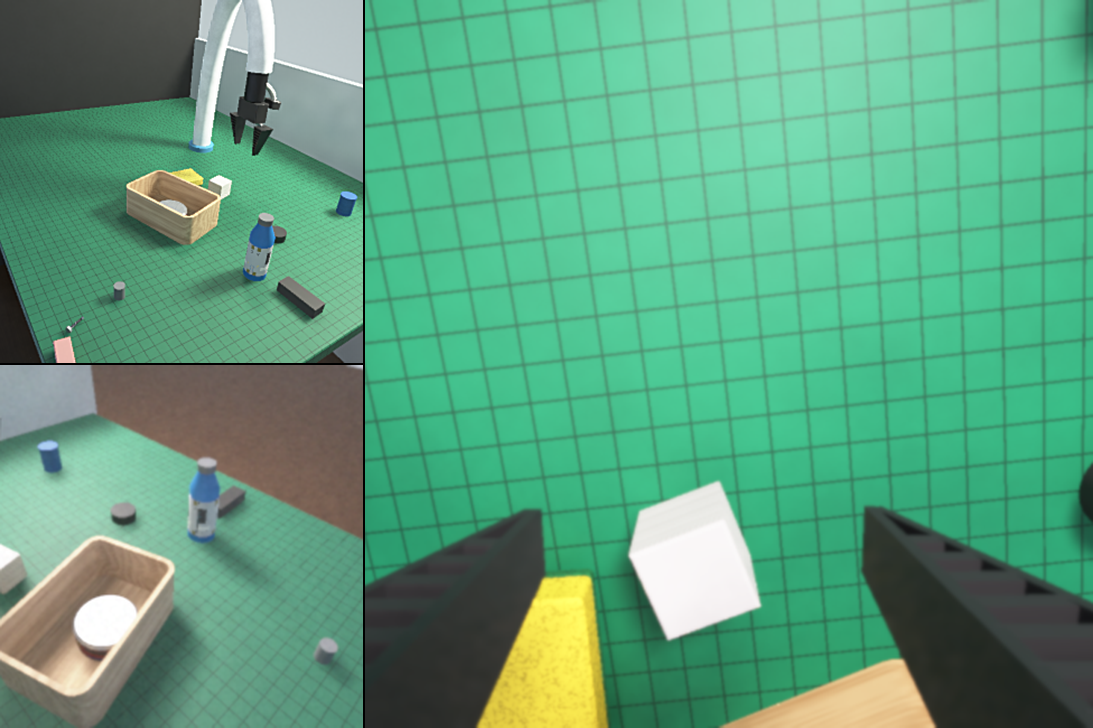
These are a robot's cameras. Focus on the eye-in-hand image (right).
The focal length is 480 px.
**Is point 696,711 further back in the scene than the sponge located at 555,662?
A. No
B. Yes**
B

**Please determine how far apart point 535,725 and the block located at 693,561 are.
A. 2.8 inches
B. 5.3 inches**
B

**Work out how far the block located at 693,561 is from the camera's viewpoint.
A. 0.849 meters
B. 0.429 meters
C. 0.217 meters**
C

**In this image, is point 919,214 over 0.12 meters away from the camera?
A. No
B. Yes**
B

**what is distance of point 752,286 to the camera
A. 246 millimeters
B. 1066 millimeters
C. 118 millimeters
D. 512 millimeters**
A

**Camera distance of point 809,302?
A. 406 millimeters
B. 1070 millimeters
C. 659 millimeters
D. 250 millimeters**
D

